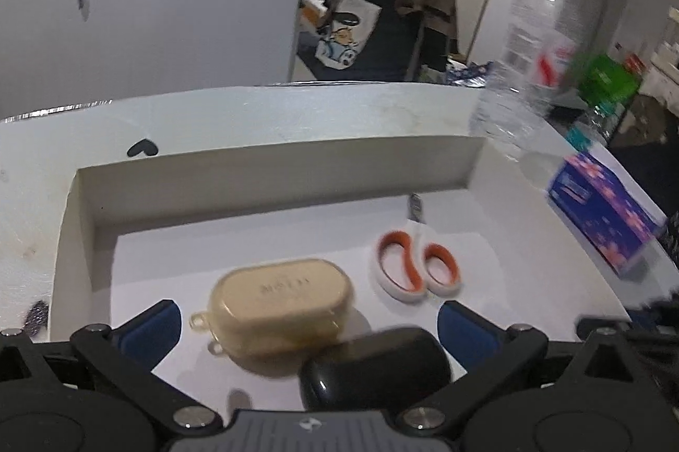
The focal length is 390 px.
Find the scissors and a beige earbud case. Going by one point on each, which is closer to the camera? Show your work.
Scissors: at (417, 266), depth ≈ 24.7 cm
Beige earbud case: at (283, 305), depth ≈ 17.7 cm
Depths: 17.7 < 24.7
Closer: beige earbud case
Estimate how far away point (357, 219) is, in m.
0.280
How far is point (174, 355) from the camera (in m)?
0.188
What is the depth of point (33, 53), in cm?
76.7
